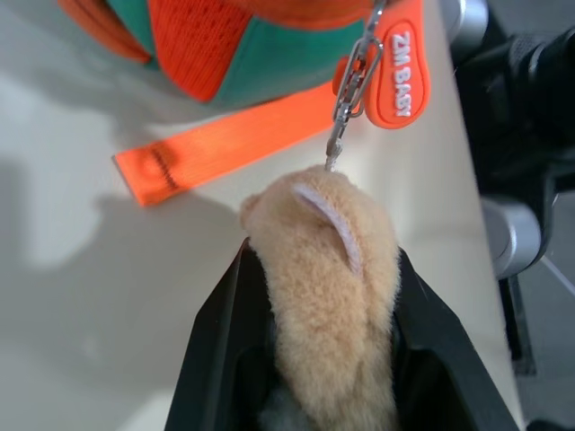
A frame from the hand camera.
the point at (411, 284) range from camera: 3 inches.
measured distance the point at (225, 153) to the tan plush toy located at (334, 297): 4 inches.
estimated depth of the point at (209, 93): 5 inches.
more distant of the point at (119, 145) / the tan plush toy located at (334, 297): The point at (119, 145).
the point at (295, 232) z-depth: 3 inches.
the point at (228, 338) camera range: 2 inches.
